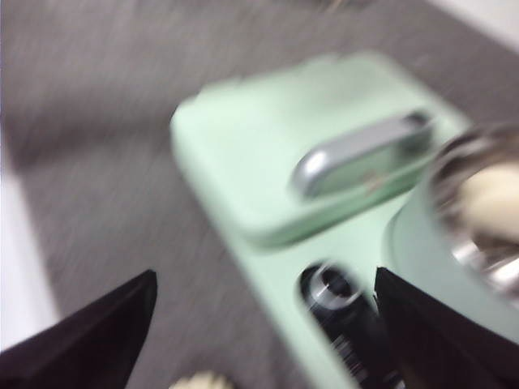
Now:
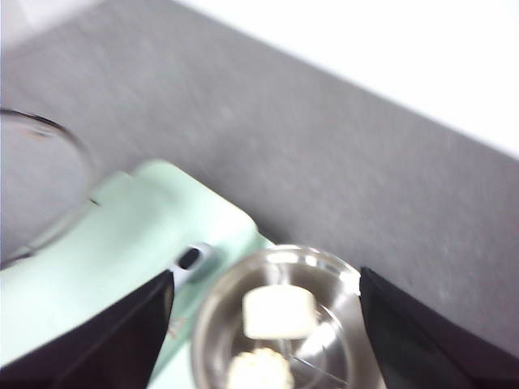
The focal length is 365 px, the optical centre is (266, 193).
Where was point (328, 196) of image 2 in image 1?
out of view
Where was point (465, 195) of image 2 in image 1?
out of view
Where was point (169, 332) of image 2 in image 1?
[372, 184]
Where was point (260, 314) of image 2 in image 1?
[497, 189]
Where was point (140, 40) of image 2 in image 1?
out of view
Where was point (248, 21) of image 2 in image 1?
out of view
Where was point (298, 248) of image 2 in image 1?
out of view
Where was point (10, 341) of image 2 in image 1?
[219, 135]
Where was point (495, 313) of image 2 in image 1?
out of view
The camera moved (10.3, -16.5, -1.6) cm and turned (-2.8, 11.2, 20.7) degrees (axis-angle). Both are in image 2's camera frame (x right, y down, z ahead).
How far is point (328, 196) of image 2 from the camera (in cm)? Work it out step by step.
In image 1: out of view, so can't triangulate
Depth ≈ 51.8 cm
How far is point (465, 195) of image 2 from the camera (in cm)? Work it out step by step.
In image 1: out of view, so can't triangulate
Depth ≈ 52.4 cm
